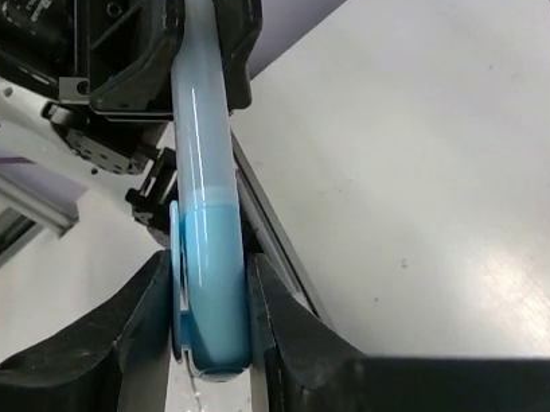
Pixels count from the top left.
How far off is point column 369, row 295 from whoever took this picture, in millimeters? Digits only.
482

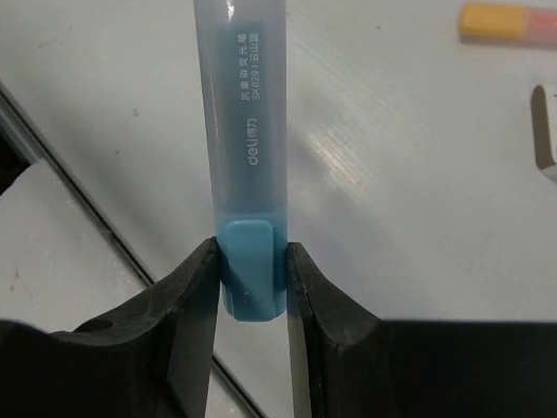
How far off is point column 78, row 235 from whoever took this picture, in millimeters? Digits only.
369

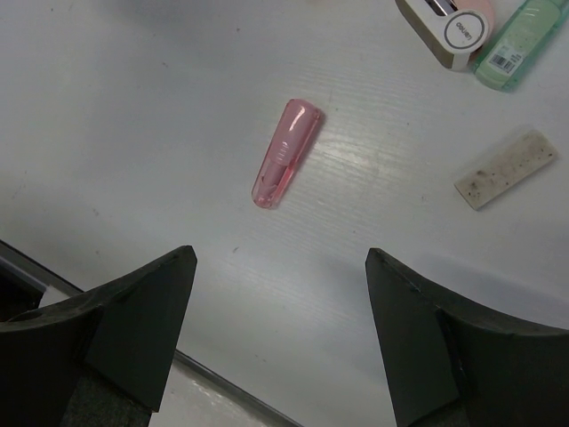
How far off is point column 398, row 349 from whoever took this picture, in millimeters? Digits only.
104

